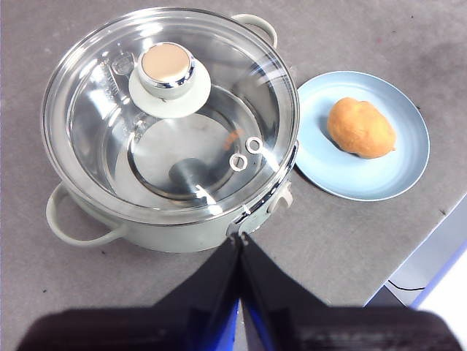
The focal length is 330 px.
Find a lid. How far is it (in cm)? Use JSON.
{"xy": [149, 160], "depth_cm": 40.3}
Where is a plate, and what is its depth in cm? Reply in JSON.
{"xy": [347, 175], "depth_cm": 44.9}
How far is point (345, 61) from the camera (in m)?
0.529
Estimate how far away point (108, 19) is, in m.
0.533
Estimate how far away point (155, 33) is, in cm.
36.1
